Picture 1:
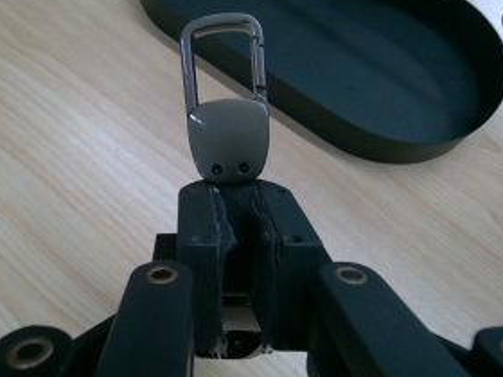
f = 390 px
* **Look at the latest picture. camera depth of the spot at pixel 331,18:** 0.327 m.
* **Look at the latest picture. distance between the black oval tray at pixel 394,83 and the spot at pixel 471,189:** 0.093 m.
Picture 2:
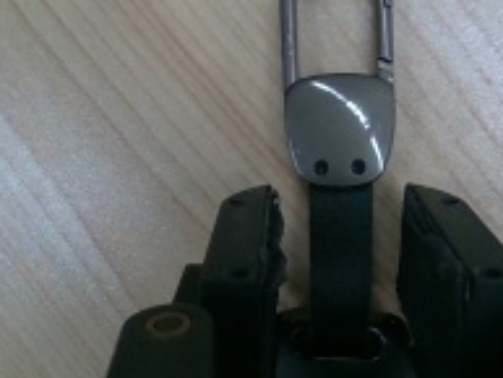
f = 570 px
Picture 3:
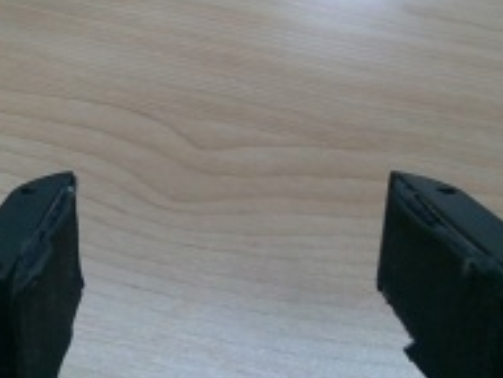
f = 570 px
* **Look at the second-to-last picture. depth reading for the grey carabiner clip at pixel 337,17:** 0.112 m.
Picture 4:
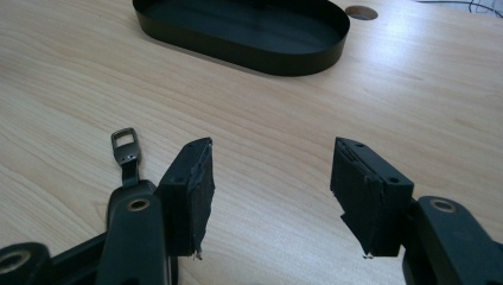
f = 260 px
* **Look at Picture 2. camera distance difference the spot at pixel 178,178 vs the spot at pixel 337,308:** 0.031 m.
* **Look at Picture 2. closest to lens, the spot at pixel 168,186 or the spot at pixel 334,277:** The spot at pixel 334,277.
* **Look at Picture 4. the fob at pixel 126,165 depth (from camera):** 0.204 m.
